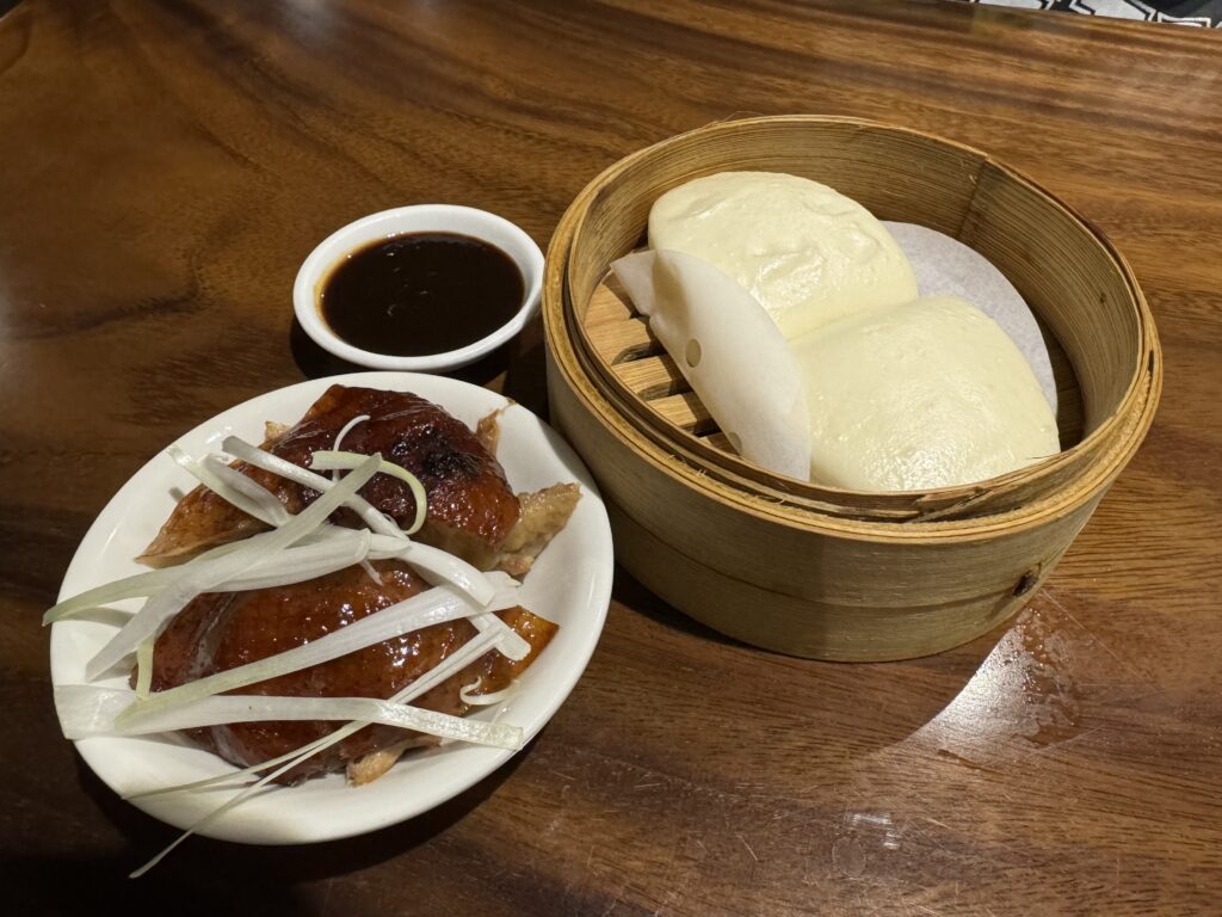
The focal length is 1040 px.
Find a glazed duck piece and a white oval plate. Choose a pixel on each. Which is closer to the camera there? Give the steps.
Glazed duck piece: at (419, 451), depth ≈ 28.8 cm
White oval plate: at (418, 774), depth ≈ 25.8 cm
Comparison: 25.8 < 28.8
Closer: white oval plate
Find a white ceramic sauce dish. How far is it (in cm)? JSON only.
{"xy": [403, 226], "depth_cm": 41.1}
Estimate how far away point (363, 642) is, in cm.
25.9
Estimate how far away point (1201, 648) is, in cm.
31.9
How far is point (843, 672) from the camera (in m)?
0.320
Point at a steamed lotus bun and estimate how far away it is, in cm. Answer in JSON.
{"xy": [785, 246], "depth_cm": 34.5}
